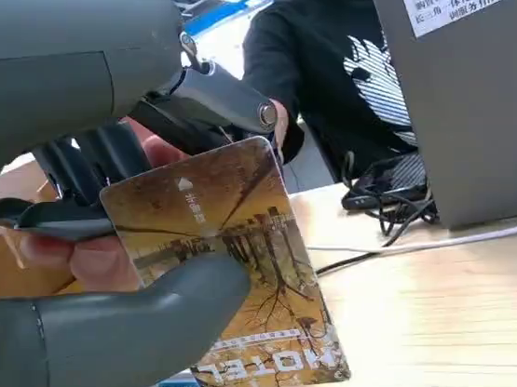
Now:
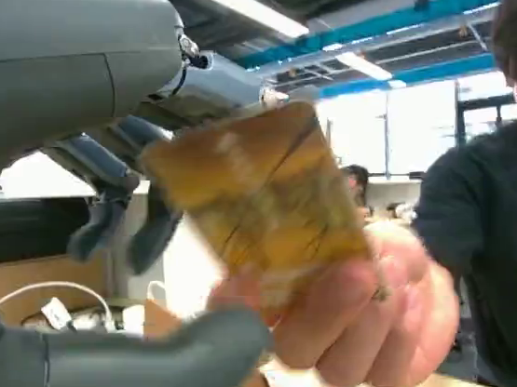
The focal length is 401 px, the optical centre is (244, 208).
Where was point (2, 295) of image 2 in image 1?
out of view
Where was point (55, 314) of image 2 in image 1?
out of view
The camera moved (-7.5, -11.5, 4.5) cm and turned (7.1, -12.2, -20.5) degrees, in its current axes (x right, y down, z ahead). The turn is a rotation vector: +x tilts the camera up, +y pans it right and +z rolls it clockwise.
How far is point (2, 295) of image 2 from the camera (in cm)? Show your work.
Same point in image 1: out of view, so can't triangulate
Depth by eye ≈ 70.8 cm
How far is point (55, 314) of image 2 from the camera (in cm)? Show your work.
Same point in image 1: out of view, so can't triangulate
Depth by eye ≈ 41.6 cm
